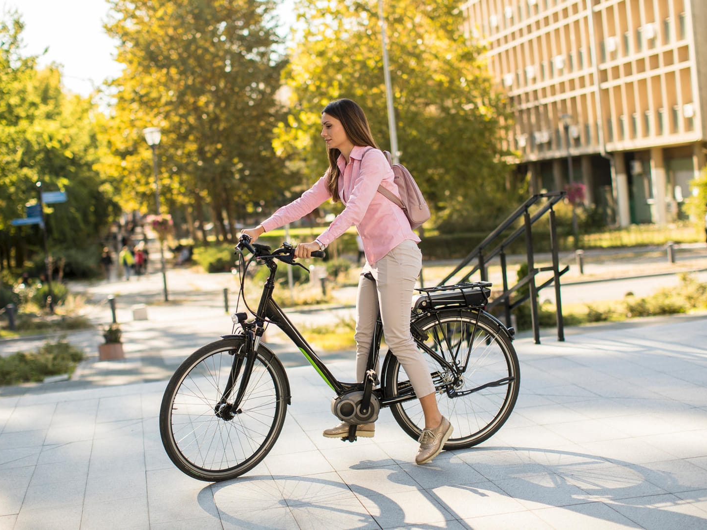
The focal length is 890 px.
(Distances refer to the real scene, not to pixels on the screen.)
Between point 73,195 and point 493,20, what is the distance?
30.8 meters

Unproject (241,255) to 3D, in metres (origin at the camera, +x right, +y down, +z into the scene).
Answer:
(-0.59, -0.05, 4.67)

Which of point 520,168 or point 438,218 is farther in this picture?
point 520,168

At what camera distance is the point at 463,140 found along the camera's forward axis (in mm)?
38674

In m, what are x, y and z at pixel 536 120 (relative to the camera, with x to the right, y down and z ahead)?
(11.65, -9.17, 56.37)

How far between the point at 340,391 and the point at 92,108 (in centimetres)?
5752

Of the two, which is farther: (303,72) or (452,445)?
(303,72)

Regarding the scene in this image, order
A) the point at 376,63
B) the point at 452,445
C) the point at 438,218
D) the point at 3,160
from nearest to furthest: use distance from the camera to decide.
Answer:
the point at 452,445 < the point at 3,160 < the point at 376,63 < the point at 438,218

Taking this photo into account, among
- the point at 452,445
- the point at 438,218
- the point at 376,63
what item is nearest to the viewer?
the point at 452,445

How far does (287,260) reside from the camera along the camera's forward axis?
455 cm

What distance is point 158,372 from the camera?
10876mm

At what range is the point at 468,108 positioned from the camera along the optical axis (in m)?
45.1

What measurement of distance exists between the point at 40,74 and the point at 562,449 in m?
55.8

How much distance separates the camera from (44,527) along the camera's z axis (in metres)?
4.18

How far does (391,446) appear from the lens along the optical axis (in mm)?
5233

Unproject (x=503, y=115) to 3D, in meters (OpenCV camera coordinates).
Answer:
(6.84, -6.81, 40.35)

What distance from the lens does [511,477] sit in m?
4.48

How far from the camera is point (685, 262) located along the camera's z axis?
25.7 meters

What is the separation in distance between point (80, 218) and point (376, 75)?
57.1 feet

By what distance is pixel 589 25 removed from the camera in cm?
4907

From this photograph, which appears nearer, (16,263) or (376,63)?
(376,63)

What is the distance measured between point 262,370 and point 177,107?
42623 millimetres

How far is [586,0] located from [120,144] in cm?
2662
